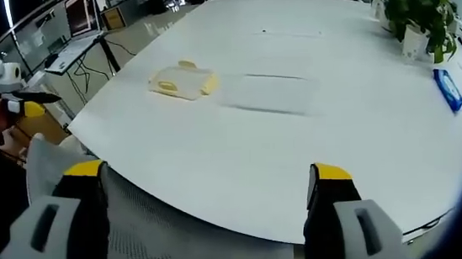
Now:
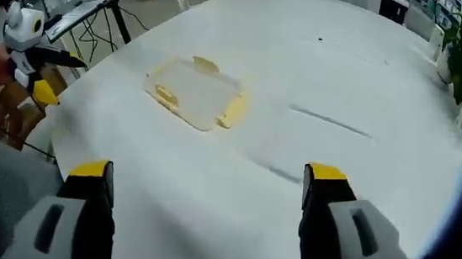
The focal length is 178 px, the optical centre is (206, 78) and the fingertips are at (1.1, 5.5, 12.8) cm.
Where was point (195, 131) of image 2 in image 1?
[187, 101]
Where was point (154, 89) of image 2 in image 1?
[157, 86]
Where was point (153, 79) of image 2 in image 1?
[154, 81]
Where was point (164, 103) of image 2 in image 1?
[166, 92]
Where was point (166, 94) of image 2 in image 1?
[168, 85]
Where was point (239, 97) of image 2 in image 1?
[211, 77]
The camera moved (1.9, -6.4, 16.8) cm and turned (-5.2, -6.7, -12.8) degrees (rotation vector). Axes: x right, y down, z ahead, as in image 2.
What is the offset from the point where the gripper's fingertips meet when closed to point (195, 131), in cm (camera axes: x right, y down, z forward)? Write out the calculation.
Same point in image 1: (187, 101)
Lens distortion: small
Corrected for the turn = (187, 101) rotated by (5.2, 6.7, 12.8) degrees = (205, 82)
Parallax in y = 82 - 131 = -49 px
Pixels from centre = 82 - 78 = 4 px
Depth = (focal length · move down - pixels from centre · move ahead) / parallax = (178 · (-6.4) - 4 · 16.8) / (-49) = (-1139.2 - 67.2) / (-49) = -1206.4 / (-49) = 24.6 cm
Right of the camera ≈ -1.6 cm
Down from the camera ≈ 7.6 cm
From the fingertips = (right, down, depth) - fingertips = (-1.6, 7.6, 24.6) - (1.1, 5.5, 12.8) = (-2.7, 2.1, 11.8) cm
Would closing now pinch that exact spot? no
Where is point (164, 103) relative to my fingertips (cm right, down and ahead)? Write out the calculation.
Same point in image 1: (166, 92)
Lens distortion: small
Corrected for the turn = (166, 92) rotated by (5.2, 6.7, 12.8) degrees = (187, 69)
Parallax in y = 69 - 103 = -34 px
Pixels from centre = 69 - 78 = -9 px
Depth = (focal length · move down - pixels from centre · move ahead) / parallax = (178 · (-6.4) - (-9) · 16.8) / (-34) = (-1139.2 - (-151.2)) / (-34) = -988 / (-34) = 29.1 cm
Right of the camera ≈ -7.1 cm
Down from the camera ≈ 4.2 cm
From the fingertips = (right, down, depth) - fingertips = (-7.1, 4.2, 29.1) - (1.1, 5.5, 12.8) = (-8.2, -1.3, 16.3) cm
Would closing now pinch that exact spot? no
